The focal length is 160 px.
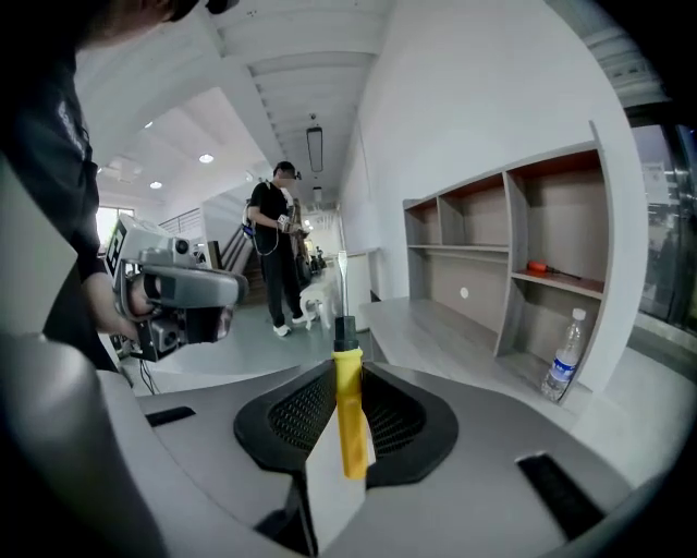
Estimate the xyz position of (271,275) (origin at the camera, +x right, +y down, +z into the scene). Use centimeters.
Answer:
(-75.3, -3.5, 150.0)

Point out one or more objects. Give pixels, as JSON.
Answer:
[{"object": "bottle", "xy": [563, 358]}]

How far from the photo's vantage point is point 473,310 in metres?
0.62

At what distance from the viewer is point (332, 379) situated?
98mm

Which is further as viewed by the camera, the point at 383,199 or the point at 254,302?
the point at 254,302

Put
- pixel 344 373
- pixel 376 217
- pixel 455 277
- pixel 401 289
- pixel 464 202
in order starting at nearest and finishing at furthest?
pixel 344 373
pixel 464 202
pixel 455 277
pixel 401 289
pixel 376 217

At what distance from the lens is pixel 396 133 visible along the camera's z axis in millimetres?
923

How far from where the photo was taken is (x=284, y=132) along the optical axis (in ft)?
5.46

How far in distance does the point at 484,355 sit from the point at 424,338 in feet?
0.73

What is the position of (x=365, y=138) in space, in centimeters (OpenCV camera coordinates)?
(17.5, -156.2, 150.7)

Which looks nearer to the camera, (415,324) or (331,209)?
(415,324)

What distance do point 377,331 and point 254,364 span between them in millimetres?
1080

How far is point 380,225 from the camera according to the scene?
5.326 feet

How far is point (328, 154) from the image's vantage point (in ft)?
7.89

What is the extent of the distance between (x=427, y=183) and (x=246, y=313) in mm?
2619

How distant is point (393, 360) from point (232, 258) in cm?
332.0

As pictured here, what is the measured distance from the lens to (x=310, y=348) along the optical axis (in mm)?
1314

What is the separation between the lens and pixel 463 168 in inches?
20.64
